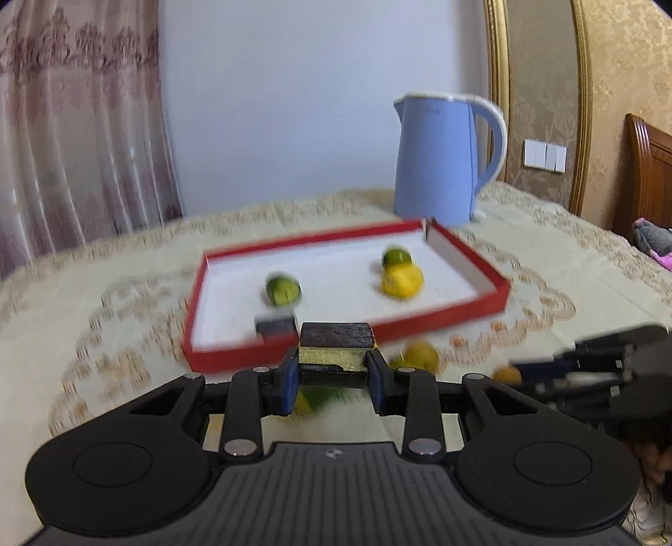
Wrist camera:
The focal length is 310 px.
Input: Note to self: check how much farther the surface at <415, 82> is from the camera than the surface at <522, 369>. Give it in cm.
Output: 69.8 cm
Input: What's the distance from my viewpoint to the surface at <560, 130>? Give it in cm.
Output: 76.8 cm
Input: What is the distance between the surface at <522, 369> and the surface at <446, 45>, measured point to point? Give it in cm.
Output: 107.4 cm
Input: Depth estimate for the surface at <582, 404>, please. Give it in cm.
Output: 12.5 cm
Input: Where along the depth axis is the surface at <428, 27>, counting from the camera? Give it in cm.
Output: 77.4 cm
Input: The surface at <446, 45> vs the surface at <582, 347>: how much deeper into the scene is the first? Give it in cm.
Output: 61.3 cm
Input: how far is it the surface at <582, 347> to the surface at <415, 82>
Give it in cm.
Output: 103.2 cm
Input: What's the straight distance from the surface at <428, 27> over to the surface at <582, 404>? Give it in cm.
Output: 114.6 cm
